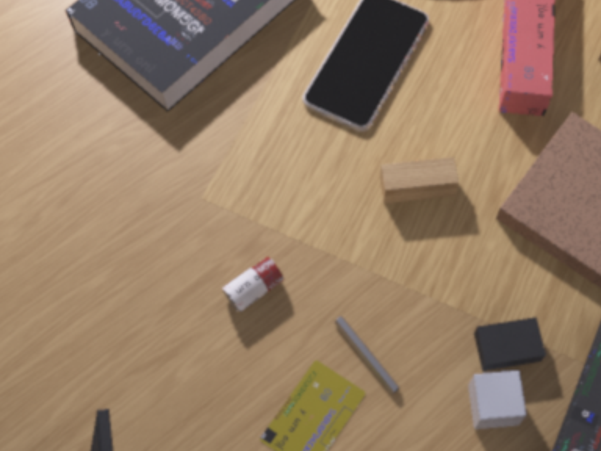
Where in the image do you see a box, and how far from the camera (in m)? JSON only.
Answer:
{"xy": [528, 28], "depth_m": 0.952}

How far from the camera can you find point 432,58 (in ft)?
3.237

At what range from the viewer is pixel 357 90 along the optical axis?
37.99 inches

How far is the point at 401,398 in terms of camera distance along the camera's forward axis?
849 mm

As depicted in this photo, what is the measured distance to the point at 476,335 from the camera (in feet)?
2.817

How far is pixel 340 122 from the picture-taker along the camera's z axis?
3.142ft

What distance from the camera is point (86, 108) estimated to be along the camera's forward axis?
38.35 inches
